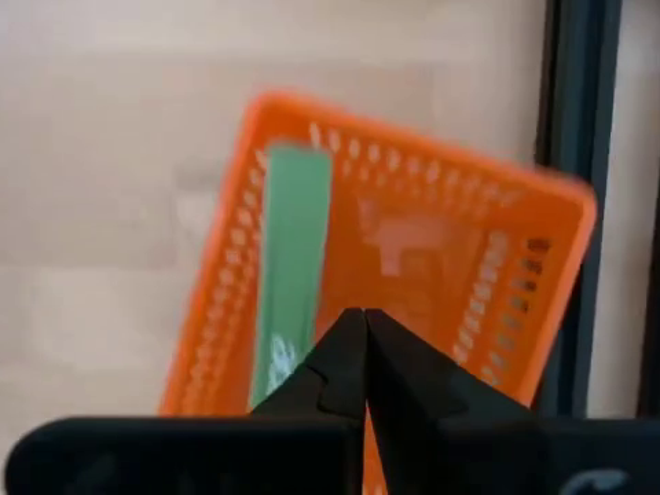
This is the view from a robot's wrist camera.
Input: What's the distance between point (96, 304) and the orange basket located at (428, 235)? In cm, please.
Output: 15 centimetres
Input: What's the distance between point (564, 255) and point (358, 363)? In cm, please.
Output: 10 centimetres
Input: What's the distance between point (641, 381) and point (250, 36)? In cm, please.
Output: 22 centimetres
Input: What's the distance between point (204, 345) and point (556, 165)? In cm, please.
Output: 15 centimetres
